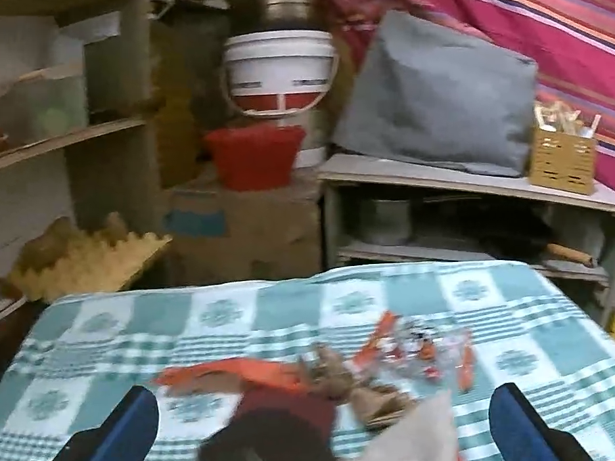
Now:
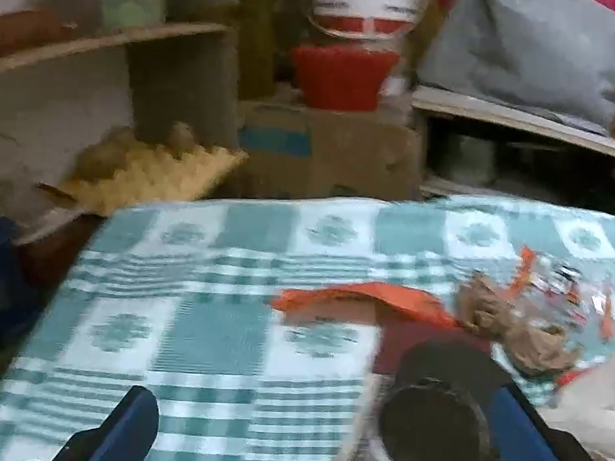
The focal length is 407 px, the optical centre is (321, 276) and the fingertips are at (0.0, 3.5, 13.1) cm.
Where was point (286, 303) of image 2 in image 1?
[169, 379]
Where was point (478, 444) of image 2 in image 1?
out of view
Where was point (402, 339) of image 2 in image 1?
[248, 406]
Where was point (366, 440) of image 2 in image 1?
out of view
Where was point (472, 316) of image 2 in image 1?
[313, 383]
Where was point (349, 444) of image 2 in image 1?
out of view
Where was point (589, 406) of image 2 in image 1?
[389, 458]
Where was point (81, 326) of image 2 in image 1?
[20, 400]
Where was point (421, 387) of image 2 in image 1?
[226, 444]
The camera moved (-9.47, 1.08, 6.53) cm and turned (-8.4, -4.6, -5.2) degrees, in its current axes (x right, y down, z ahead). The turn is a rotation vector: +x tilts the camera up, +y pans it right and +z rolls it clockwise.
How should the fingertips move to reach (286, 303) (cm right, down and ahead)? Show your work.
Same point in image 1: (169, 379)
Lens distortion: too large to triangulate
Depth by eye ≈ 31.3 cm
Right of the camera = (x - centre x) · depth / focal length = (286 - 321) · 31.3 / 407 = -2.7 cm
Down from the camera = (y - centre y) · depth / focal length = (303 - 276) · 31.3 / 407 = 2.1 cm
Offset = (right, down, depth) - fingertips = (-2.7, 2.1, 31.3) - (0.0, 3.5, 13.1) = (-2.7, -1.4, 18.2) cm
Would the fingertips close on that exact spot? no
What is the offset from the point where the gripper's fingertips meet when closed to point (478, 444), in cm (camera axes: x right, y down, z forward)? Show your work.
Same point in image 1: out of view, so can't triangulate
Depth by eye ≈ 15.6 cm
Right of the camera ≈ 6.8 cm
Down from the camera ≈ 7.3 cm
Offset = (right, down, depth) - fingertips = (6.8, 7.3, 15.6) - (0.0, 3.5, 13.1) = (6.8, 3.8, 2.5) cm
Would the fingertips close on that exact spot? no
